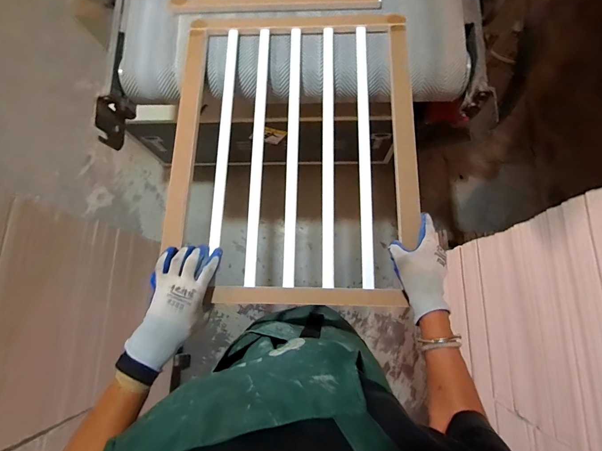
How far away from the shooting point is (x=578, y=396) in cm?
62.0

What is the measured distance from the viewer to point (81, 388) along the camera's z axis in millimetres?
783

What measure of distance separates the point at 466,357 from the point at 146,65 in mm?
1314

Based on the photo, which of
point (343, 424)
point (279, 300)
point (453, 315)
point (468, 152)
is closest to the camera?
point (343, 424)

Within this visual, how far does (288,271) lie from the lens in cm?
58.1

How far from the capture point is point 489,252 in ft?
3.25

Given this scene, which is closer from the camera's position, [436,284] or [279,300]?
[436,284]

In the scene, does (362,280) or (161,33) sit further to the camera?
(161,33)

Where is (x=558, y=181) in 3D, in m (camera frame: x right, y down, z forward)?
(1.275, -0.216, 1.616)

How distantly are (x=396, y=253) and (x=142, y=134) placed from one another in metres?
1.18

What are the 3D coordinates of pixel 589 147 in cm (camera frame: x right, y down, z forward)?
(141.8, -38.5, 160.5)

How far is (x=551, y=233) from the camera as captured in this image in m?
0.69

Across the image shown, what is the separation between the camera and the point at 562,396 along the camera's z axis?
0.67 meters

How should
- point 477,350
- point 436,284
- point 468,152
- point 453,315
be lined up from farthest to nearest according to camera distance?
point 468,152 > point 453,315 > point 477,350 > point 436,284

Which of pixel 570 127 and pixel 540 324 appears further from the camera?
pixel 570 127

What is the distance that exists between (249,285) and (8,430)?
1.757 feet

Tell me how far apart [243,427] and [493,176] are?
1720mm

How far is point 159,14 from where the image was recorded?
0.77 meters

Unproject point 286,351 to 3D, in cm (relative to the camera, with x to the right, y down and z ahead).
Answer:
(-1.7, 14.9, 38.7)

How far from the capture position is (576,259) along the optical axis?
61.4 centimetres

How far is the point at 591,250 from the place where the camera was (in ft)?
1.90

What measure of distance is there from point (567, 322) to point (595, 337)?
0.07m

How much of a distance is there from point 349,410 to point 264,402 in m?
0.08
